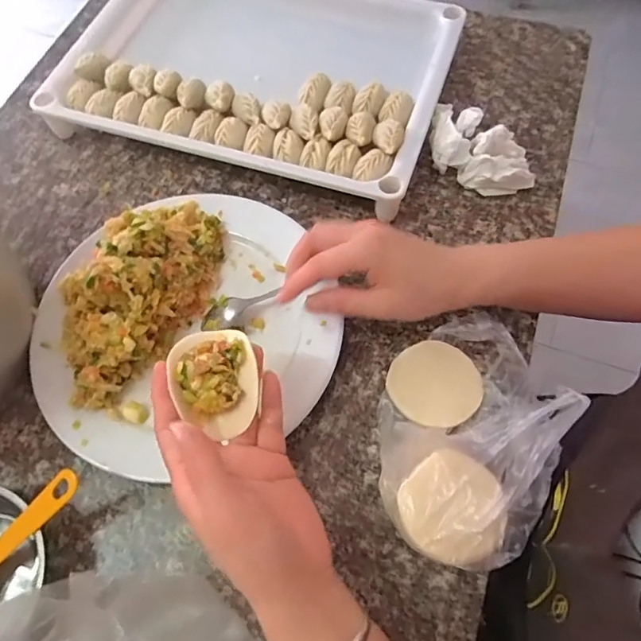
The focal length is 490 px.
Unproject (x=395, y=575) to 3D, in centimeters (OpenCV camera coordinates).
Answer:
(5.2, 17.7, 34.3)

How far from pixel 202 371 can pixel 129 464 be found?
0.383 feet

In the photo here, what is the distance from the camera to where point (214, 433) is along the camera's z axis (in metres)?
0.303

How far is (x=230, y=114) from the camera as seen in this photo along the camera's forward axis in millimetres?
483

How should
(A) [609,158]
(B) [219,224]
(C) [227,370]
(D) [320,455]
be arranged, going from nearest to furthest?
(C) [227,370], (D) [320,455], (B) [219,224], (A) [609,158]

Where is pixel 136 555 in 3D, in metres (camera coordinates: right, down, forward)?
(-0.132, 0.168, 0.354)

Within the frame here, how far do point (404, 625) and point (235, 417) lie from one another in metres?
0.181

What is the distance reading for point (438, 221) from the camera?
46.0 cm

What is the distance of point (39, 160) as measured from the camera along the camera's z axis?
0.512 metres

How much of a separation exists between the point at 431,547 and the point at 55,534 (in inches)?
10.69

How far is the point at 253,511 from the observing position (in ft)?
0.804

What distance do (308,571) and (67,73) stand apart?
0.509 m

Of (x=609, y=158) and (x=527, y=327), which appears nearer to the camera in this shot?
(x=527, y=327)

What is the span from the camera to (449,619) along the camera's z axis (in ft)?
1.086

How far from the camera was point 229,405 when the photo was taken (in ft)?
0.974

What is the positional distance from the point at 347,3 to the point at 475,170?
0.258 metres

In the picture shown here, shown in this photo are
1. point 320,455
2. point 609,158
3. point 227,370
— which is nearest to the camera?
point 227,370

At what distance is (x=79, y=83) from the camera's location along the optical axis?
0.496 metres

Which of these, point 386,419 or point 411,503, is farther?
point 386,419

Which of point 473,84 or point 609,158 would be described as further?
point 609,158

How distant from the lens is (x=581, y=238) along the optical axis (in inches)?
14.81

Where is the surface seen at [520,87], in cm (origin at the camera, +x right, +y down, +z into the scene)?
(21.3, -24.8, 52.7)

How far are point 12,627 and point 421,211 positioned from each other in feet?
1.411
